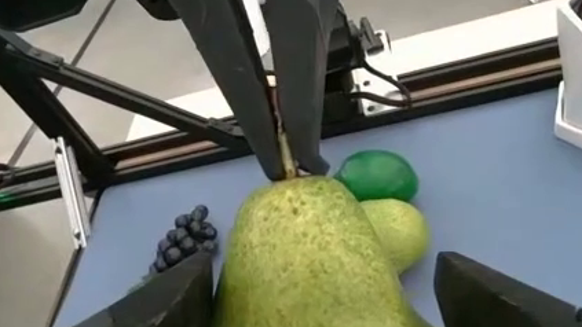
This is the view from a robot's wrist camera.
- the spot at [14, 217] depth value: 214.4 cm
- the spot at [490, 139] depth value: 51.3 cm
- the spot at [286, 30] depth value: 10.3 cm
